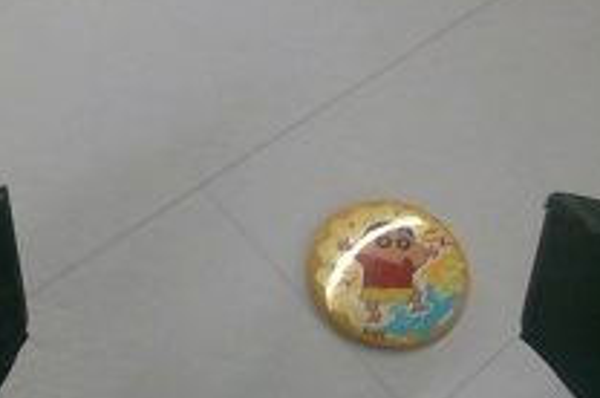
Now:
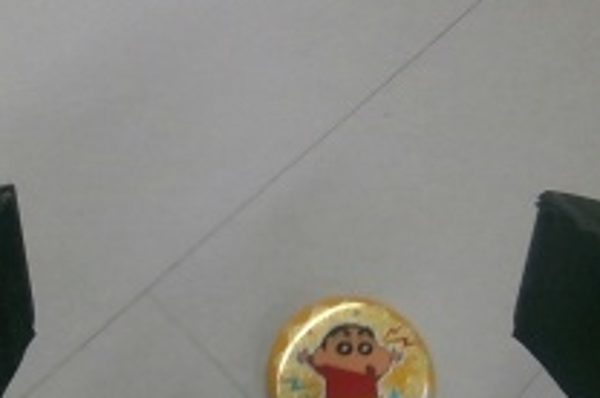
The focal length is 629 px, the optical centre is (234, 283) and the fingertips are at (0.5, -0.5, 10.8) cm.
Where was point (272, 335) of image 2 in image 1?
[315, 228]
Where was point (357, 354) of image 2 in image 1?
[395, 247]
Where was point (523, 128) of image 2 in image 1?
[564, 81]
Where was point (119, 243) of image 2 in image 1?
[180, 145]
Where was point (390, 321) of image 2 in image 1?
[429, 223]
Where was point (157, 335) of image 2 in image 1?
[207, 223]
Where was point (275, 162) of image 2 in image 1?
[329, 90]
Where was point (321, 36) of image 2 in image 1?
out of view
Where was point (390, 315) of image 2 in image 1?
[429, 219]
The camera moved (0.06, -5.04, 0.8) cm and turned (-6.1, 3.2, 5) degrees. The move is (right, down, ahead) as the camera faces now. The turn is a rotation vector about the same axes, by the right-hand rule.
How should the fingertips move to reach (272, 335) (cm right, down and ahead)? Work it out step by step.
Same point in image 1: (315, 228)
Lens distortion: small
With the camera's turn undone = (315, 228) rotated by (6.1, -3.2, -5) degrees = (272, 155)
Shift in y = 155 − 335 = -180 px
Pixels from centre = 155 − 283 = -128 px
Depth = (focal length × move down − pixels from centre × move ahead) ÷ shift = (629 × (-5.04) − (-128) × 0.8) ÷ (-180) = (-3170.16 − (-102.4)) ÷ (-180) = -3067.76 ÷ (-180) = 17.0 cm
Right of the camera = (x − centre x) × depth ÷ focal length = (272 − 234) × 17.0 ÷ 629 = 1.0 cm
Down from the camera = (y − centre y) × depth ÷ focal length = (335 − 283) × 17.0 ÷ 629 = 1.4 cm
From the fingertips = (right, down, depth) − fingertips = (1.0, 1.4, 17.0) − (0.5, -0.5, 10.8) = (0.5, 1.9, 6.2) cm
Between the fingers? no
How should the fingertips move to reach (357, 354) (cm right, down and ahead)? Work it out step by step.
Same point in image 1: (395, 247)
Lens distortion: small
With the camera's turn undone = (395, 247) rotated by (6.1, -3.2, -5) degrees = (353, 168)
Shift in y = 168 − 354 = -186 px
Pixels from centre = 168 − 283 = -115 px
Depth = (focal length × move down − pixels from centre × move ahead) ÷ shift = (629 × (-5.04) − (-115) × 0.8) ÷ (-186) = (-3170.16 − (-92)) ÷ (-186) = -3078.16 ÷ (-186) = 16.5 cm
Right of the camera = (x − centre x) × depth ÷ focal length = (357 − 234) × 16.5 ÷ 629 = 3.2 cm
Down from the camera = (y − centre y) × depth ÷ focal length = (354 − 283) × 16.5 ÷ 629 = 1.9 cm
From the fingertips = (right, down, depth) − fingertips = (3.2, 1.9, 16.5) − (0.5, -0.5, 10.8) = (2.7, 2.4, 5.7) cm
Between the fingers? no
